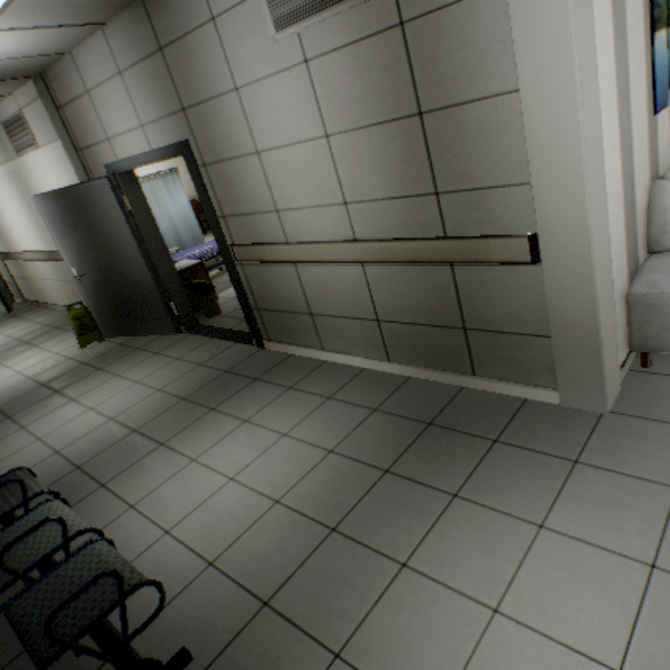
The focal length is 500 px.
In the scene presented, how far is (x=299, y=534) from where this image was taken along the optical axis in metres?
2.92

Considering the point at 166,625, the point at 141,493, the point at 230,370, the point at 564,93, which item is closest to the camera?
the point at 564,93

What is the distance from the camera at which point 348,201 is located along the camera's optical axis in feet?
12.0

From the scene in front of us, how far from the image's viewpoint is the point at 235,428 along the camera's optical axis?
4180 millimetres

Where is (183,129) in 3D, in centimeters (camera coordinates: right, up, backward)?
(-135, 187, -460)

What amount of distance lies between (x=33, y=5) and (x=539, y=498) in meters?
4.69

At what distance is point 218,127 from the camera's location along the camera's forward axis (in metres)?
4.26

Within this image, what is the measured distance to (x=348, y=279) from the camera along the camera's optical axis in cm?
407

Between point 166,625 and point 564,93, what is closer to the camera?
point 564,93

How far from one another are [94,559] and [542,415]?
2610 mm

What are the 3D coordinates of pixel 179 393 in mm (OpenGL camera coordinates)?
(-1494, -558, -5082)

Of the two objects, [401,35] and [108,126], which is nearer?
[401,35]

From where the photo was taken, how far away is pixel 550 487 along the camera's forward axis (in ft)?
8.67

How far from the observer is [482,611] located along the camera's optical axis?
2178 mm

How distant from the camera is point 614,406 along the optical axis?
3.04 metres

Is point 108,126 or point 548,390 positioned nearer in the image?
point 548,390

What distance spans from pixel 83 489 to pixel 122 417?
40.1 inches

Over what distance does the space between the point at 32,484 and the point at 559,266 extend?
3485mm

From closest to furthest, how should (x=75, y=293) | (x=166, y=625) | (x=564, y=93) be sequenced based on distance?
(x=564, y=93)
(x=166, y=625)
(x=75, y=293)

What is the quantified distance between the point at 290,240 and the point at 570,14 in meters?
2.71

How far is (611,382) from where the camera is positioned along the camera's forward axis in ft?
9.85

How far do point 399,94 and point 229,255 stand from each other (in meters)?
2.64

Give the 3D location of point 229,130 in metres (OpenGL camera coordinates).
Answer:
(-0.86, 1.70, -4.18)
